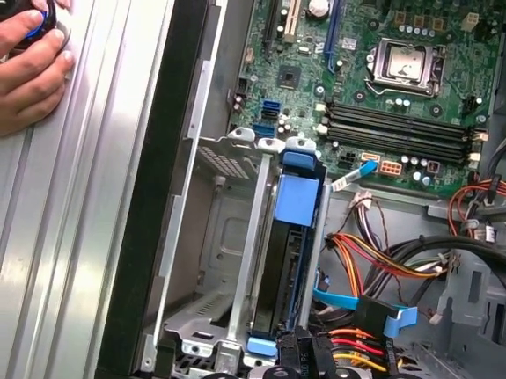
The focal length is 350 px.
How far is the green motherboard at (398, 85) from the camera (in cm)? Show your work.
True size ≈ 24.8 cm
Edge pixels: (242, 59), (490, 101)
Size in the image = sqrt((490 - 242)^2 + (101 - 59)^2) = 252 px
Distance = focal length * true size / size in the image = 350 * 24.8 / 252 = 34.4 cm
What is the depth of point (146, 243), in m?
0.183
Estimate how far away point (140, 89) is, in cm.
36.9
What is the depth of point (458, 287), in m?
0.289
